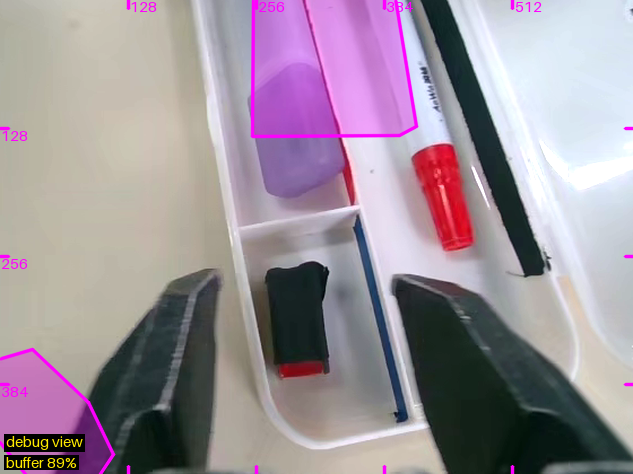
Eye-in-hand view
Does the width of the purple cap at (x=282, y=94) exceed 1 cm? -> Yes
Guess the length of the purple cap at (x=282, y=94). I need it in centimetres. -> 3.9 cm
